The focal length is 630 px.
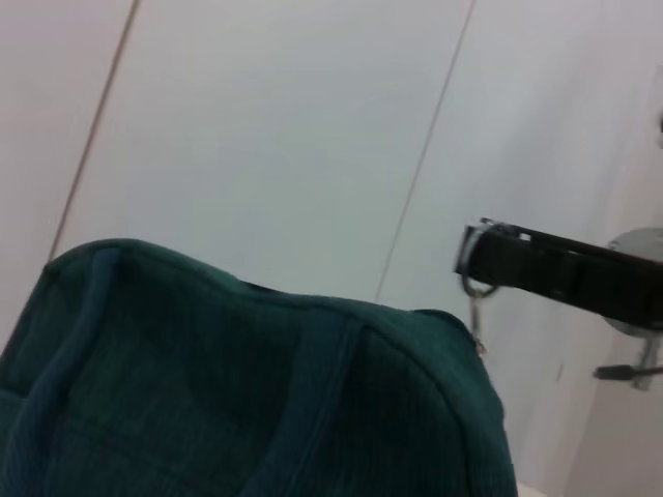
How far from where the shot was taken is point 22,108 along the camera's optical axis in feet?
1.214

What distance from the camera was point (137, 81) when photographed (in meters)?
0.419

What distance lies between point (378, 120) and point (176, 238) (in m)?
0.249

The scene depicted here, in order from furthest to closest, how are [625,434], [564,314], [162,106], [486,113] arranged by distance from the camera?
[625,434]
[564,314]
[486,113]
[162,106]

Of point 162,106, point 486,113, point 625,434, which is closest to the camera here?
point 162,106

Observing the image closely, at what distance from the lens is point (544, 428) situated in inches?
49.88

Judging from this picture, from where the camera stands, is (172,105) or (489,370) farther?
(489,370)

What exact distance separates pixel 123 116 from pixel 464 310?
57.9 centimetres

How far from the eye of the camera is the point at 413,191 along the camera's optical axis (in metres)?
0.699

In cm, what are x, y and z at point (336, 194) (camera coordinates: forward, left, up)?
(60.0, -1.1, 5.5)

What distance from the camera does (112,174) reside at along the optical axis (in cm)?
42.3

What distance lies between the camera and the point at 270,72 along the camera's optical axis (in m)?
0.502

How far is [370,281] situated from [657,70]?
2.820 feet

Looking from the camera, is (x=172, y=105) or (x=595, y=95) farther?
(x=595, y=95)

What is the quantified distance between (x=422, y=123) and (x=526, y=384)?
0.640 m

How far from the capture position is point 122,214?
437mm

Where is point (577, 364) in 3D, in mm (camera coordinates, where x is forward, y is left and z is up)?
(1322, -525, -237)

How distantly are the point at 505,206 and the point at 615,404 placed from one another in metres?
0.855

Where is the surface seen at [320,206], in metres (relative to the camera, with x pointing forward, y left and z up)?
(0.589, 0.004, 0.042)

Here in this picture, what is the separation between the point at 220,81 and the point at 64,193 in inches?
5.53

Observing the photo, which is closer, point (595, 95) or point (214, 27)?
point (214, 27)

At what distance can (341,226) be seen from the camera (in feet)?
2.030

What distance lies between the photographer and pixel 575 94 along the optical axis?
0.949m
